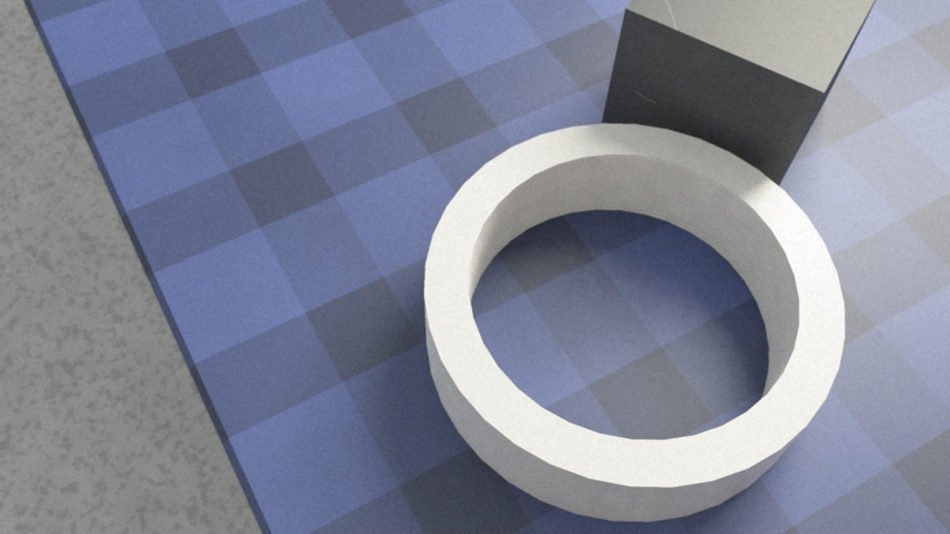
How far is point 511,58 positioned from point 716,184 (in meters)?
0.083

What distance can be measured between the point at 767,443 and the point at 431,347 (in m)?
0.076

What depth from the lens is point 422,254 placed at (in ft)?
0.805

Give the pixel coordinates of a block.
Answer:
[732,71]

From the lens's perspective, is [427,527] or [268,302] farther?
[268,302]

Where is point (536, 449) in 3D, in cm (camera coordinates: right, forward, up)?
(1.3, 19.2, -3.8)

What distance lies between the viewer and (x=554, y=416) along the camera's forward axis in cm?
19.6

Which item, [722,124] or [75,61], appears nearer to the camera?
[722,124]

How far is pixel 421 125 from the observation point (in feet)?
0.881

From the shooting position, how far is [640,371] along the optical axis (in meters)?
0.229

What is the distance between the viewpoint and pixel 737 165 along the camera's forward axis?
0.233 meters

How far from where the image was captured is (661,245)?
0.249m

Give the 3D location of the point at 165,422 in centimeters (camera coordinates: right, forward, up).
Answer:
(-37.7, 113.5, -18.9)

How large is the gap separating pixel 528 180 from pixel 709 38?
5.4 centimetres

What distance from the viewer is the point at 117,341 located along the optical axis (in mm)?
1191

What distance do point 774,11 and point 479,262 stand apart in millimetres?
94

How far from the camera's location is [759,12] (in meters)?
0.224

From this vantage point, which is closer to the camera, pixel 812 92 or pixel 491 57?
pixel 812 92
